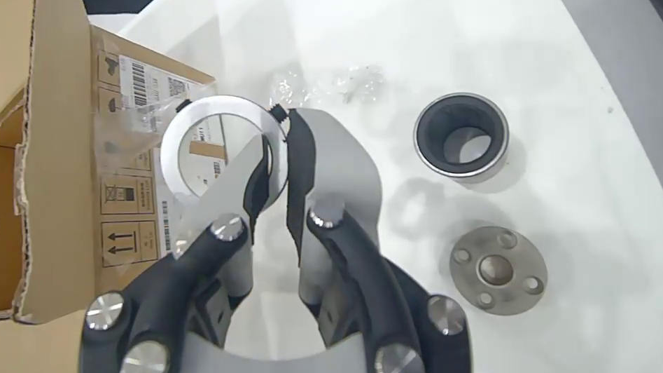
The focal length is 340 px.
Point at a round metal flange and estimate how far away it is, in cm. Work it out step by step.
Location: (498, 270)
Edge pixels: (468, 300), (528, 240)
Size in pixels = √((528 − 468)² + (300 − 240)²) = 85 px
Actual size ≈ 5.3 cm
Distance from the camera = focal length × actual size / size in pixels = 340 × 5.3 / 85 = 21.2 cm
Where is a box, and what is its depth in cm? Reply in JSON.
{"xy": [59, 205], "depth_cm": 16.5}
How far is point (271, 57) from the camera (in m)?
0.382
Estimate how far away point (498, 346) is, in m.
0.223
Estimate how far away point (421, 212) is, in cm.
26.6
